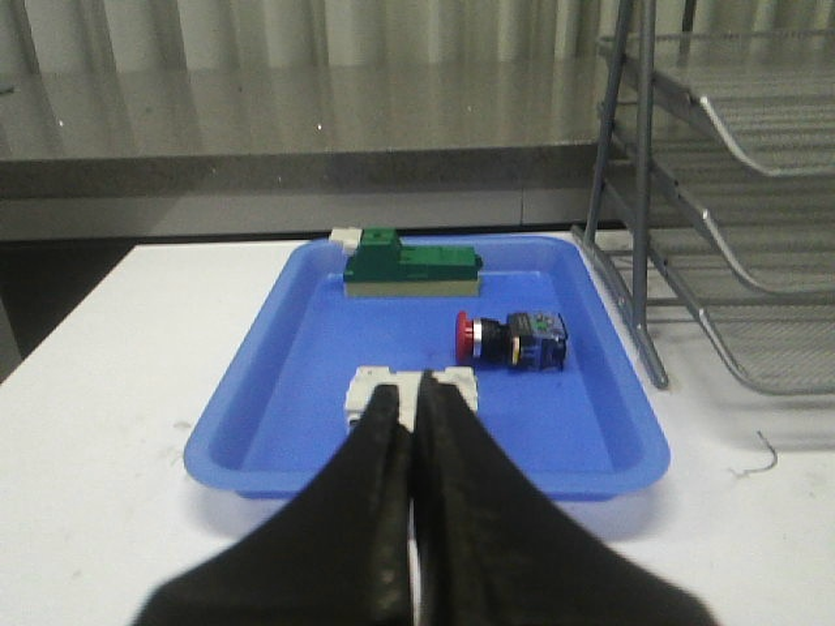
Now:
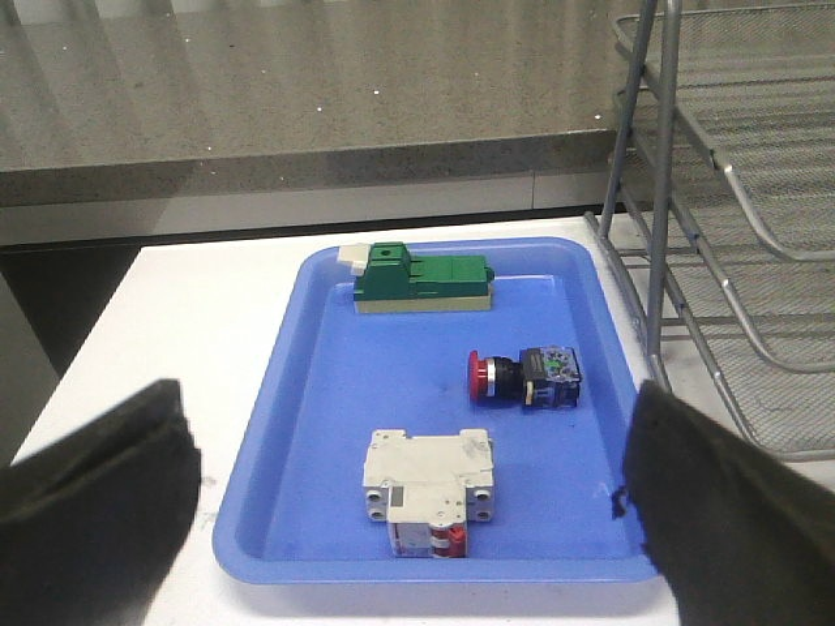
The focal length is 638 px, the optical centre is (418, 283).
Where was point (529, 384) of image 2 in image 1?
[515, 339]
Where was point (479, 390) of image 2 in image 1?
[465, 349]
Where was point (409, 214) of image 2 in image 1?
[401, 223]
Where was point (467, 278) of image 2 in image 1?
[456, 262]
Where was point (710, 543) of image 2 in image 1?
on the gripper
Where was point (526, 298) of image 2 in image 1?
[514, 287]
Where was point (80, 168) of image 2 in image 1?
[84, 162]
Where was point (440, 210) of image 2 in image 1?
[431, 220]
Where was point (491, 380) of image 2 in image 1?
[477, 339]
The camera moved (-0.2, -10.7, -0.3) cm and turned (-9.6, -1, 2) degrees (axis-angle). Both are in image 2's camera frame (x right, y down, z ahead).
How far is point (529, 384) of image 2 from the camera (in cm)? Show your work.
Same point in image 1: (515, 339)
Lens distortion: small
Without the rotation = (515, 339) rotated by (9.6, 1, -2) degrees = (526, 228)
Disparity in y = 228 - 384 = -156 px
Pixels from centre = 228 - 283 = -55 px
Depth = (focal length * move down - pixels from centre * move ahead) / disparity = (638 * (-10.7) - (-55) * (-0.3)) / (-156) = (-6826.6 - 16.5) / (-156) = -6843.1 / (-156) = 43.9 cm
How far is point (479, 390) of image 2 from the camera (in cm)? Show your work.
Same point in image 1: (465, 349)
Lens distortion: small
Without the rotation = (465, 349) rotated by (9.6, 1, -2) degrees = (476, 240)
Disparity in y = 240 - 390 = -150 px
Pixels from centre = 240 - 283 = -43 px
Depth = (focal length * move down - pixels from centre * move ahead) / disparity = (638 * (-10.7) - (-43) * (-0.3)) / (-150) = (-6826.6 - 12.9) / (-150) = -6839.5 / (-150) = 45.6 cm
